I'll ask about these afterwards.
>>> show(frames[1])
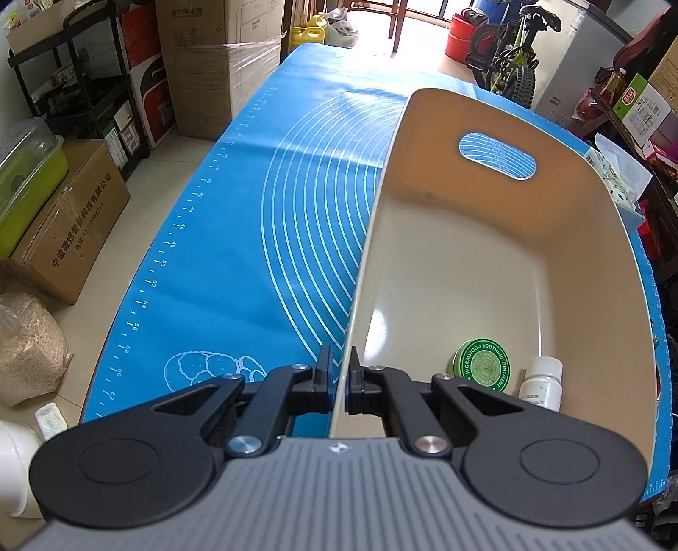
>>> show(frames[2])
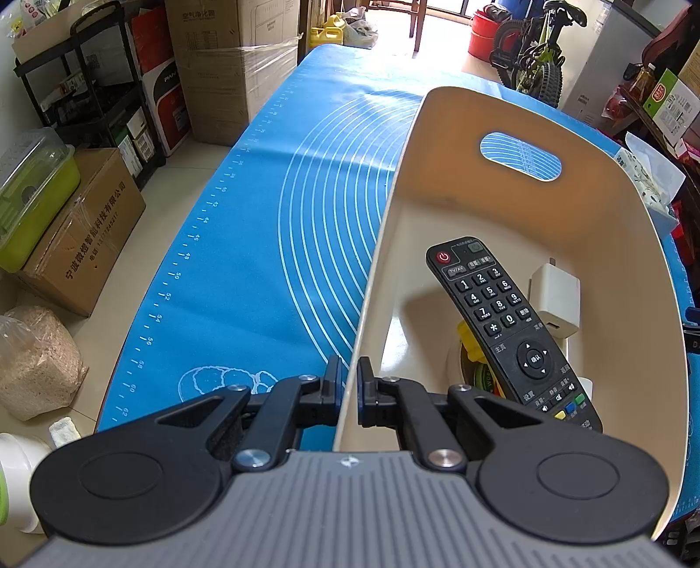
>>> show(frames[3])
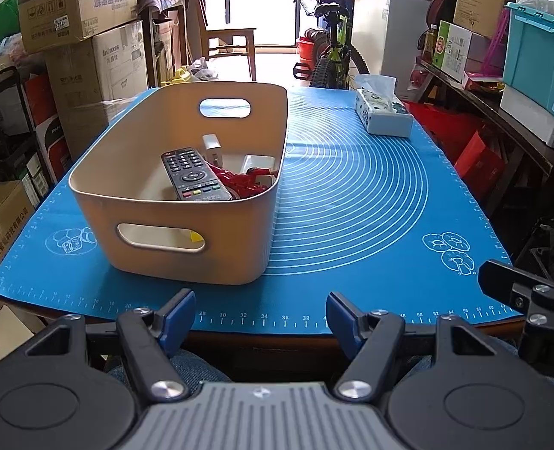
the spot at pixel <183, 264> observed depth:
28 centimeters
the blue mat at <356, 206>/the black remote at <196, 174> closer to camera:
the black remote
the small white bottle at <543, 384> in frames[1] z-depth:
19 centimeters
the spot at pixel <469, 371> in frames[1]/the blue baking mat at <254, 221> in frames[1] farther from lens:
the blue baking mat at <254, 221> in frames[1]
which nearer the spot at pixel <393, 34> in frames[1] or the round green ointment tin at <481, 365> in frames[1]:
the round green ointment tin at <481, 365> in frames[1]
